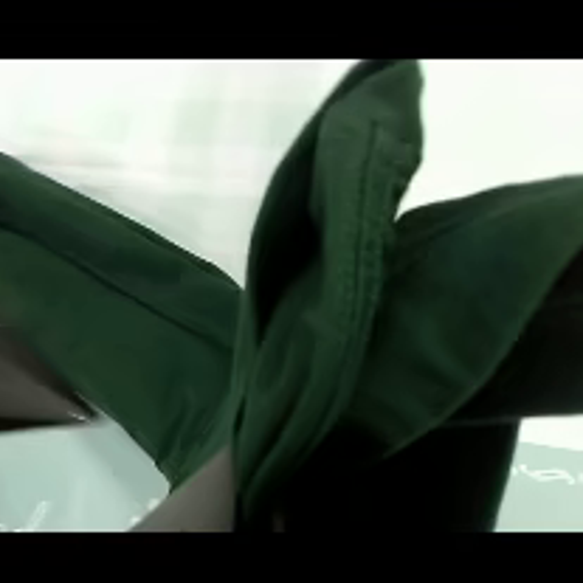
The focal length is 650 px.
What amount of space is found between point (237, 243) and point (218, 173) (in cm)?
6.2

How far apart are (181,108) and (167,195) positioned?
75mm

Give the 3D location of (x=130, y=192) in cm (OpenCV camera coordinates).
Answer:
(-13.5, -8.3, 54.0)

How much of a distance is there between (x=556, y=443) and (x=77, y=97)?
1.552 feet

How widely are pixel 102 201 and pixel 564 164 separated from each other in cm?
35.6

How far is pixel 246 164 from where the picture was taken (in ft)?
1.71

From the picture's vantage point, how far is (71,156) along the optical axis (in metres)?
0.56

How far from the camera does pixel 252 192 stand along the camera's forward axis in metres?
0.52

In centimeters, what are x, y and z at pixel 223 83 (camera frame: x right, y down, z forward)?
(-5.6, -17.1, 54.0)

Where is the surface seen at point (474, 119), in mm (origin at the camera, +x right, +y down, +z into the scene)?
(132, -124, 488)

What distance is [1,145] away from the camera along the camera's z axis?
58.2cm

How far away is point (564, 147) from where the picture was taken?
46.7cm

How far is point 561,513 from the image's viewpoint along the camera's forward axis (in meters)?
0.41

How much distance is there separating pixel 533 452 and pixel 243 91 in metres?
0.35

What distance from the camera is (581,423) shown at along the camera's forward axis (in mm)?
423

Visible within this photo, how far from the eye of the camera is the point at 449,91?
0.50m

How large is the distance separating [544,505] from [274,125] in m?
0.34

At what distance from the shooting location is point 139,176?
54.1 cm
